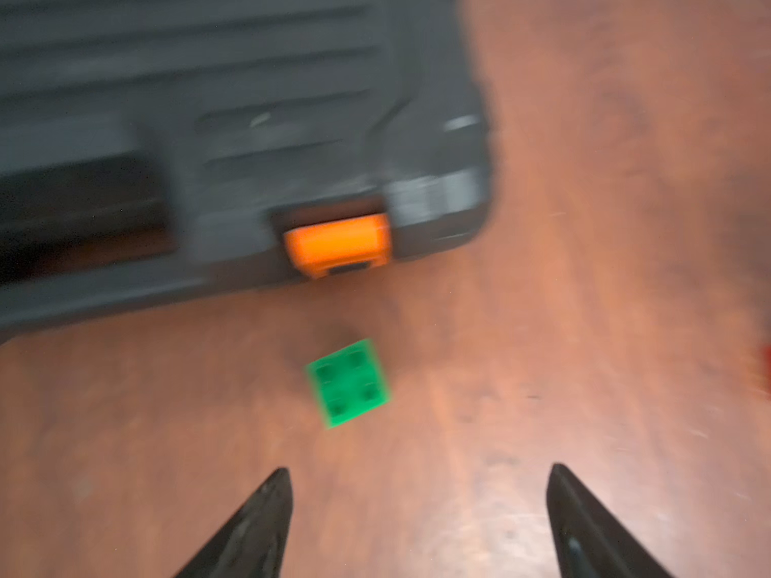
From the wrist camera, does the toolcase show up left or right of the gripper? Left.
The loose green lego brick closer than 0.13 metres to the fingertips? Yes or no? Yes.
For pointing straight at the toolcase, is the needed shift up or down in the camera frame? Up.
